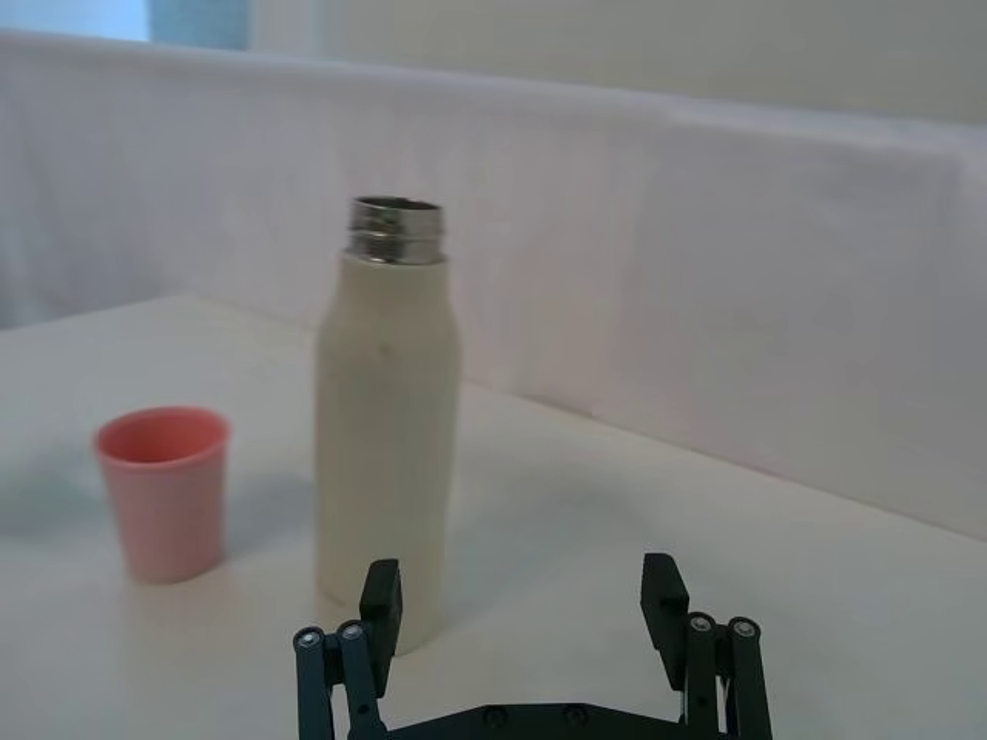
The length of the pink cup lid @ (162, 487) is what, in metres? 0.100 metres
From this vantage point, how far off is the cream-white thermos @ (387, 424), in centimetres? 25.9 centimetres
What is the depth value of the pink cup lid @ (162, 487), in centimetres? 31.0 centimetres
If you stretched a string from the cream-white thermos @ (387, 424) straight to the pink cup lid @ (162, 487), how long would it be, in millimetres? 140 millimetres
